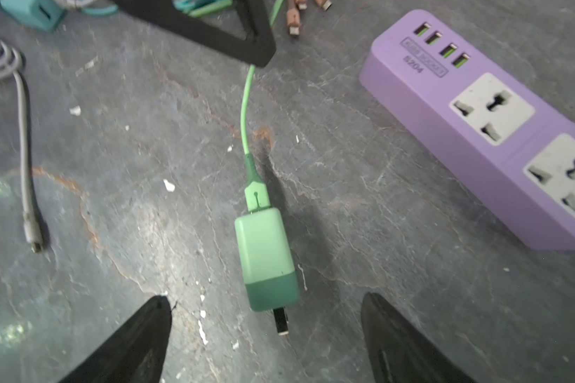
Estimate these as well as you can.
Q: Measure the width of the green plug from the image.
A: 2.5 cm.
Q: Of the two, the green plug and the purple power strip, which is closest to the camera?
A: The green plug.
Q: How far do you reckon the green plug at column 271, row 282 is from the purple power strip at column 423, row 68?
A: 15.4 cm.
